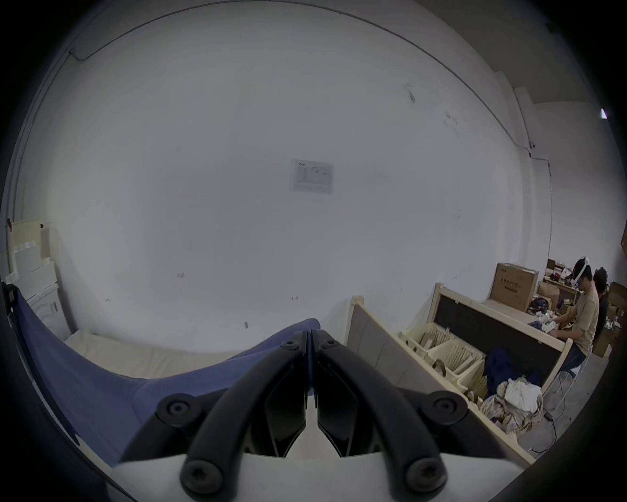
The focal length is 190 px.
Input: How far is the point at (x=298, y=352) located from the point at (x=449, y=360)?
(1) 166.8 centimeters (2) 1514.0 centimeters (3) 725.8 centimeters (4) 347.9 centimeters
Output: 1
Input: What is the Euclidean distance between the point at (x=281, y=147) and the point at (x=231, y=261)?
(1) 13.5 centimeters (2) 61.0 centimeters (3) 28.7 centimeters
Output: 2
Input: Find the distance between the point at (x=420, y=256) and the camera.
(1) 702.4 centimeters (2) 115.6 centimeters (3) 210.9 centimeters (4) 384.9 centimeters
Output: 2
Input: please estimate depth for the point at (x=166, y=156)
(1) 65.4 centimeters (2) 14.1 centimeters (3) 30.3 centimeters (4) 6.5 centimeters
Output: 1
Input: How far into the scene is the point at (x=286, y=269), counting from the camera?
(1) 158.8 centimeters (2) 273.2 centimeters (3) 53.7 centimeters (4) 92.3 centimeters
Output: 4
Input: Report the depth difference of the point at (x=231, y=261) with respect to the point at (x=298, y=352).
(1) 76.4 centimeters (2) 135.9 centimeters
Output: 1
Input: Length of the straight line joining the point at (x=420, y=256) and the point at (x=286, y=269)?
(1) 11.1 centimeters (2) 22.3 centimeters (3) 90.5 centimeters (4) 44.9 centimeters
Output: 3
